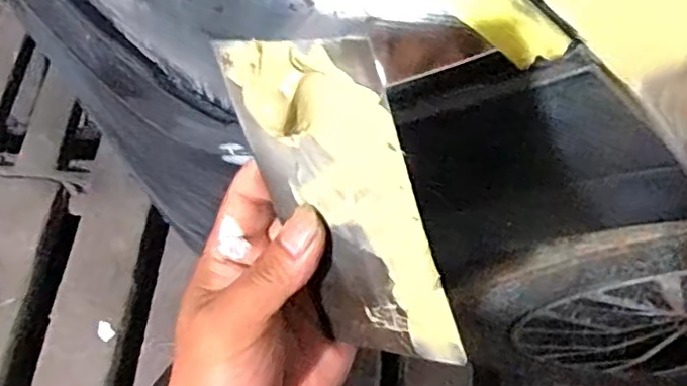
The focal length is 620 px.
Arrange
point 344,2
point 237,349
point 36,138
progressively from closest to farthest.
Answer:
point 237,349, point 344,2, point 36,138

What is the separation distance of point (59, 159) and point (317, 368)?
1001 millimetres

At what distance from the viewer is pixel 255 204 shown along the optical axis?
26.9 cm

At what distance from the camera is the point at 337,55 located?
0.685 ft

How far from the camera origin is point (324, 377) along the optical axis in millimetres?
280

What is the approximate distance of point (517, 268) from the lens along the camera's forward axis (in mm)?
509

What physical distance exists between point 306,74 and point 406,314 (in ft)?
0.332

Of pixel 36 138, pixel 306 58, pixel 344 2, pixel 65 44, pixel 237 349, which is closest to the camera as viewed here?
pixel 306 58

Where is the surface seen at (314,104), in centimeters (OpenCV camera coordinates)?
(-1.0, -3.2, 22.3)

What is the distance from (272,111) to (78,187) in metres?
0.953

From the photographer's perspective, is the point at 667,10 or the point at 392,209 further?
the point at 667,10

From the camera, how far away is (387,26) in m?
0.306

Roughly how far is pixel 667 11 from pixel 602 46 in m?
0.028

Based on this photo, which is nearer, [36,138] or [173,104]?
[173,104]

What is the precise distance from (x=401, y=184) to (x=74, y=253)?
93.6 centimetres

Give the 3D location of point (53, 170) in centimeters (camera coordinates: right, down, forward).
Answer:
(-51.4, -4.0, 110.1)

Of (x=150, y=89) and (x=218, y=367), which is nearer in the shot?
(x=218, y=367)

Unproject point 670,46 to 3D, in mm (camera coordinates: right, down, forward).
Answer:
(141, -63, 268)

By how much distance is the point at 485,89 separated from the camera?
0.317m

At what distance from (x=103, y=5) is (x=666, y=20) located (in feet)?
1.203

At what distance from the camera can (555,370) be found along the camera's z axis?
90.7cm

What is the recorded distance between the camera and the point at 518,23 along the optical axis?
287 millimetres

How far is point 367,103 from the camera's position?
8.22 inches
